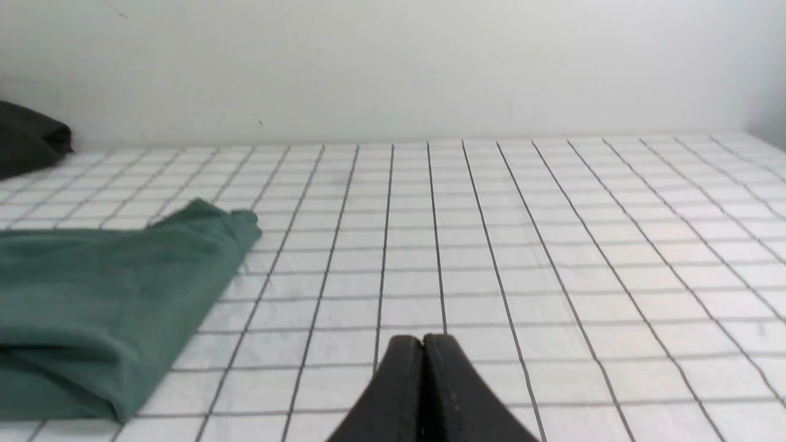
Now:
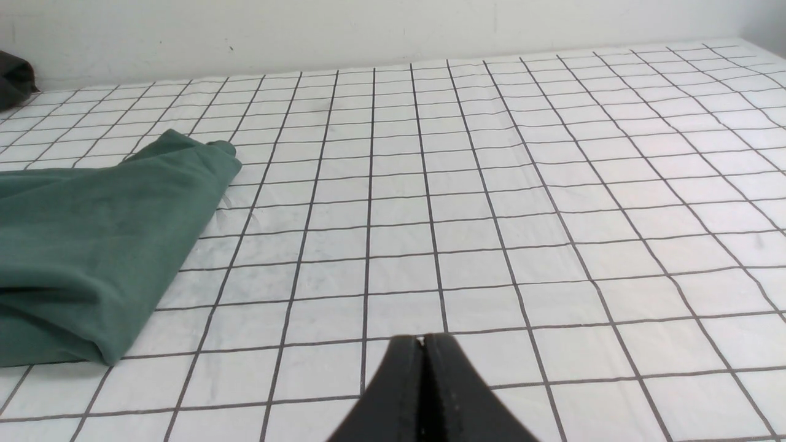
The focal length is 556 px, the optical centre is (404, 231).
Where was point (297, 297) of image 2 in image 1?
[308, 364]
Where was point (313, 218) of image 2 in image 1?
[327, 286]
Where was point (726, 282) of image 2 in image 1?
[728, 367]
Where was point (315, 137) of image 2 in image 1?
[334, 209]
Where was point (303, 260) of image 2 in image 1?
[316, 328]
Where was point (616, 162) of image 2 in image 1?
[622, 245]
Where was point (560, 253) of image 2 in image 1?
[566, 332]
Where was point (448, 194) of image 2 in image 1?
[459, 269]
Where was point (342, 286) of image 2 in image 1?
[353, 355]
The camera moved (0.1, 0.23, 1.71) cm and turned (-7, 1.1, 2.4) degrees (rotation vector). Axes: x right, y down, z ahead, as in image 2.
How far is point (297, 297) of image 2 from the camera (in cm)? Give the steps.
Match in image 1: (308, 364)
Lens distortion: small
Corrected for the turn = (308, 364) rotated by (7, -1.1, -2.4) degrees = (303, 298)
Parallax in x = 303 - 297 = 6 px, too small to triangulate
Estimated depth ~ 36.6 cm
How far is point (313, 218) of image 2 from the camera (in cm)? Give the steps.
Match in image 1: (327, 286)
Lens distortion: small
Corrected for the turn = (327, 286) rotated by (7, -1.1, -2.4) degrees = (317, 221)
Parallax in x = 317 - 313 = 4 px, too small to triangulate
Estimated depth ~ 44.4 cm
